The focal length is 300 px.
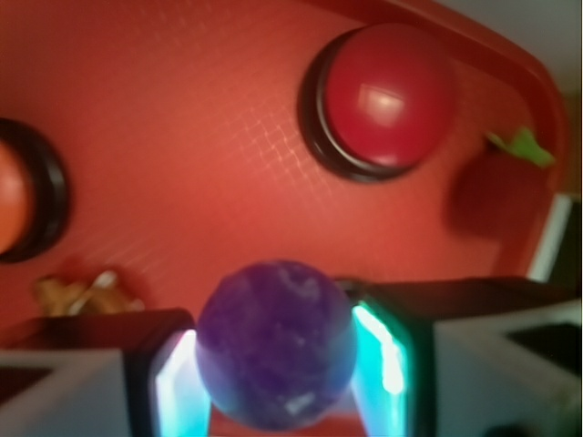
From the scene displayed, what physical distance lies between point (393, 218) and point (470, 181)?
50 millimetres

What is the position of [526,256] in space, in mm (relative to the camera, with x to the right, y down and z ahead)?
(168, 22, 189)

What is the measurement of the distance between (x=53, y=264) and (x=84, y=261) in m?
0.020

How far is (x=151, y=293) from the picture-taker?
0.611 feet

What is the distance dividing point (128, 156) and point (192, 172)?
1.47 inches

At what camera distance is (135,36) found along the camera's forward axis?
0.157 meters

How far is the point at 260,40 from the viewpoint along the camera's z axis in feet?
0.537

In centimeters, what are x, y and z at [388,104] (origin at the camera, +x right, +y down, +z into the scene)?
(5.3, -5.7, 14.1)

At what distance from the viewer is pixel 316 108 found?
153 millimetres

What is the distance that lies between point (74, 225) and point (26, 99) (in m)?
0.077

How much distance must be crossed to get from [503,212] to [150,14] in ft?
0.735

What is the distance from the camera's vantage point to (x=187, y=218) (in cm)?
18.0

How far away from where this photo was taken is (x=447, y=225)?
19.4cm

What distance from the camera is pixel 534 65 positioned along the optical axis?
0.552 feet

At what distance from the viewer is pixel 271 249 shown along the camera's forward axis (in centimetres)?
18.8

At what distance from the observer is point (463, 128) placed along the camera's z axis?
0.602ft

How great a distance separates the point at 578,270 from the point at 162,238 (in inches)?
12.00

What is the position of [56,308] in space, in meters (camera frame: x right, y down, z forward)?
(-0.125, 0.048, 0.162)
